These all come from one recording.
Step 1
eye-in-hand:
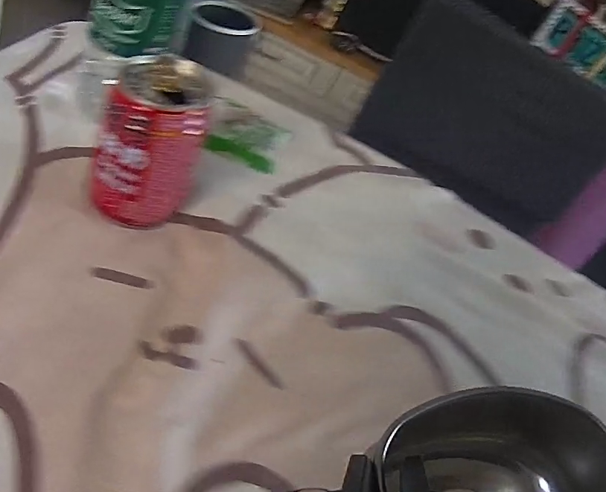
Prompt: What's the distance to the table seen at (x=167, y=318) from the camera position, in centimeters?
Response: About 31.4 centimetres from the camera.

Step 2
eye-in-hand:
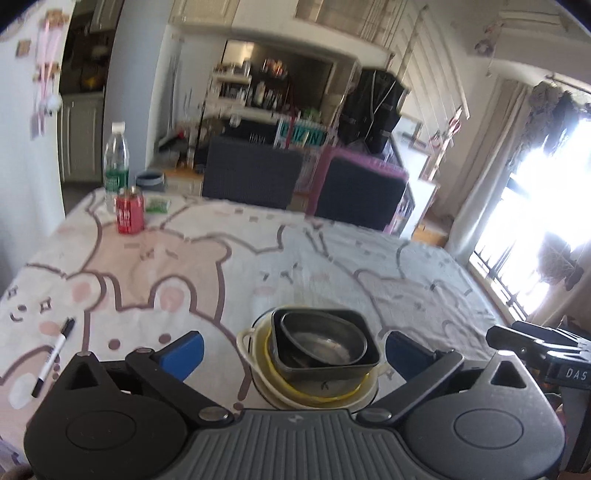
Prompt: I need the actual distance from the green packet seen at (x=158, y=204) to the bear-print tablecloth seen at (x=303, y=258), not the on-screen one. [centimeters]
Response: It's about 41.8 centimetres.

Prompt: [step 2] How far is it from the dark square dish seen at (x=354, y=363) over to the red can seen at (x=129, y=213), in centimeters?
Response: It comes to 52.4 centimetres.

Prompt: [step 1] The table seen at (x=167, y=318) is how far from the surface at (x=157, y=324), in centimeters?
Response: My estimate is 0.8 centimetres.

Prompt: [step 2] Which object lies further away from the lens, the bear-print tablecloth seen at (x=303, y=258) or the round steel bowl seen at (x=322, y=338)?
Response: The bear-print tablecloth, I'd say.

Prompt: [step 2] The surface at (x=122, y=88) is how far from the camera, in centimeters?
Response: 147.4 centimetres.

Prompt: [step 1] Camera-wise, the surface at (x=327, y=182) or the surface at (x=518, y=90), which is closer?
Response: That's the surface at (x=327, y=182).

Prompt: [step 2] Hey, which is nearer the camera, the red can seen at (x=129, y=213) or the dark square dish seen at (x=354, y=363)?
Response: It's the dark square dish.

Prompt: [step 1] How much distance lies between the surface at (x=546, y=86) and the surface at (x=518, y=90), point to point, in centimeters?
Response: approx 4.4 centimetres

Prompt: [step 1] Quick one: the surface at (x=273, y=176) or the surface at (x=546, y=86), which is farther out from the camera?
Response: Farther: the surface at (x=546, y=86)

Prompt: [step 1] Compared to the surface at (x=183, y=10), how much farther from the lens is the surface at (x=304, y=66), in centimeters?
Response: By about 159.7 centimetres.

